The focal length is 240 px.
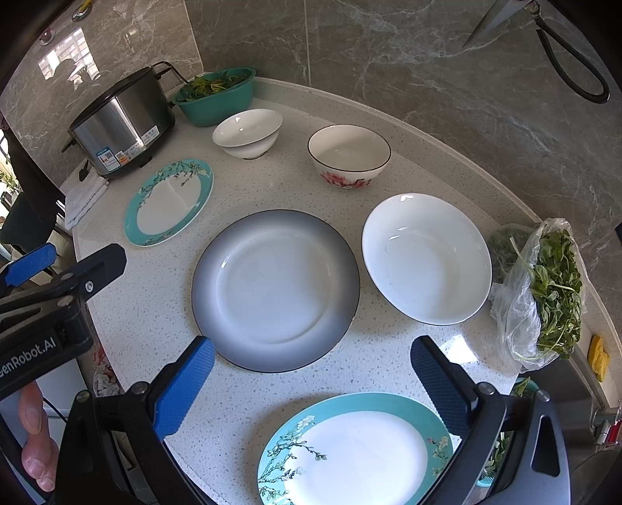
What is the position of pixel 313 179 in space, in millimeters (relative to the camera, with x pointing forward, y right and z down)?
(341, 4, -133)

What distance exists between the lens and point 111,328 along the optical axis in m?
0.243

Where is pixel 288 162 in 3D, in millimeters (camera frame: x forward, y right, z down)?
(358, -37, -170)

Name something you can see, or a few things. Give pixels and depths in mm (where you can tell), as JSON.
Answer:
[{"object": "grey-rimmed plate", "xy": [276, 288], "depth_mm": 271}, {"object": "teal-rimmed plate", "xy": [356, 450], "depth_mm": 185}, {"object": "bag", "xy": [544, 294]}]

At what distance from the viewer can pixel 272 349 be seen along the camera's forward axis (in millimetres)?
241

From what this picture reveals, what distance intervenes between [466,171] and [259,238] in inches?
12.57

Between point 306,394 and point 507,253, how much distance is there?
29.3cm

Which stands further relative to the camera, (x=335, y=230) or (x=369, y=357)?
(x=335, y=230)

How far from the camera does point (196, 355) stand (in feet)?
0.276

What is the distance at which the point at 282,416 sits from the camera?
0.210 meters

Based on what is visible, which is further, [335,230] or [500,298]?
[335,230]

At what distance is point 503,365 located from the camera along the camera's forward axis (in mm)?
206

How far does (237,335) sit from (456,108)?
408mm

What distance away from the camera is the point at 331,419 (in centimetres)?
20.1

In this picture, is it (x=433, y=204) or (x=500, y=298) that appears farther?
(x=433, y=204)

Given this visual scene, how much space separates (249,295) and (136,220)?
0.259 metres

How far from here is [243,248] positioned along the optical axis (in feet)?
0.958

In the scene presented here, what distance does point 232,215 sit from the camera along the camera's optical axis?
1.036 feet
